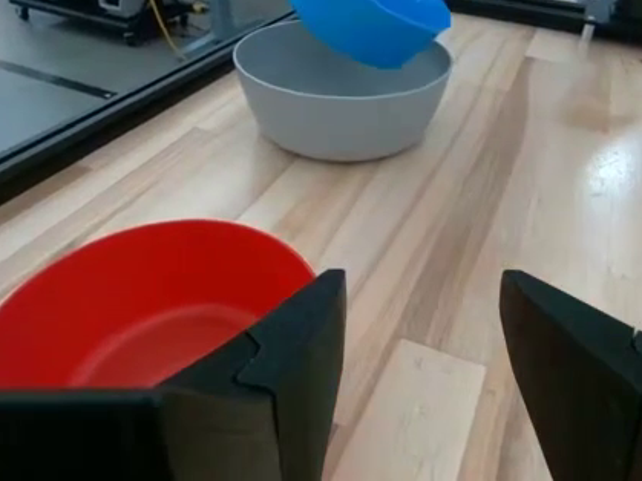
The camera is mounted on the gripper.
Does the red bowl at (134,314) appear to the left or to the right of the grey bowl at (339,100) in the frame?
Left.
To drag the red bowl at (134,314) across to the grey bowl at (339,100), does it go up or down in the image?
Up.
